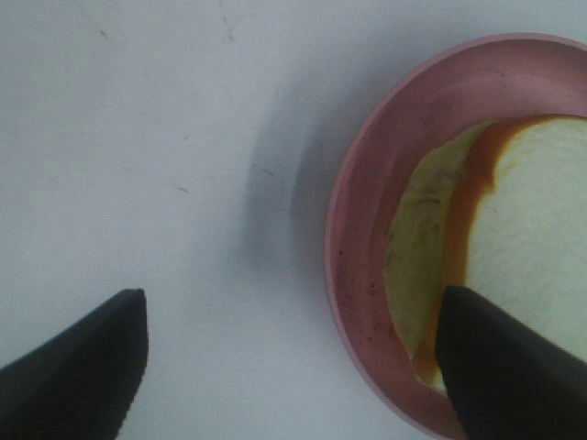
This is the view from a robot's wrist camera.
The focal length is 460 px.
### Sideways, where's the round pink plate near (367, 192) compared to the fingertips, in meters?
right 0.04 m

### Are the gripper fingertips closer than 0.1 m to the sandwich near (514, 238)? Write 1 for yes and 0 for no.
0

### Does the TCP fall short of the round pink plate near (367, 192) after 0.1 m along its heading? Write 1 for yes and 0 for no.
1

